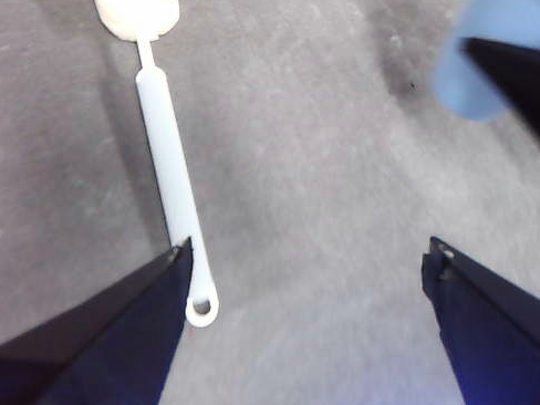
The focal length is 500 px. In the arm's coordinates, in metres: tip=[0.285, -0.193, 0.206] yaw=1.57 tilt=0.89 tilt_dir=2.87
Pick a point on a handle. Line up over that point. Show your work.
Handle: at (153, 87)
Going straight down, the gripper lands at: (209, 349)
Gap right in the picture ~ -0.053 m
Gap up in the picture ~ 0.156 m
Picture right, in the arm's axes = (cos(yaw), sin(yaw)) = (cos(1.57), sin(1.57)) = (0.001, 1.000)
Picture up, in the arm's axes = (-sin(yaw), cos(yaw)) = (-1.000, 0.001)
Move = gap right * picture right + gap up * picture up = -0.053 * (0.001, 1.000) + 0.156 * (-1.000, 0.001) = (-0.156, -0.053) m
Goal = tip + move = (0.285, -0.193) + (-0.156, -0.053) = (0.129, -0.246) m
Length of the move = sqrt((-0.156)**2 + (-0.053)**2) = 0.165 m
Lined up to begin with (within 0.02 m)? 0.165 >= 0.02, so no
